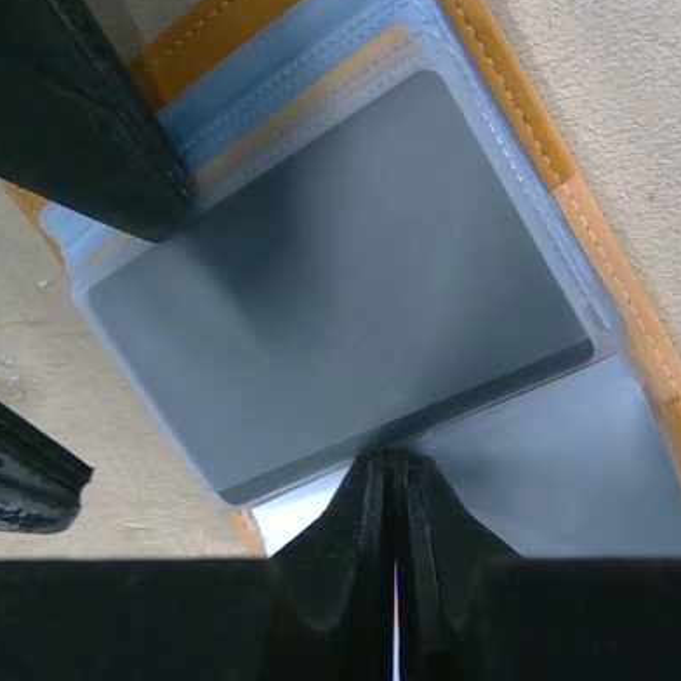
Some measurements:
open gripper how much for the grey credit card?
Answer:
5.4 cm
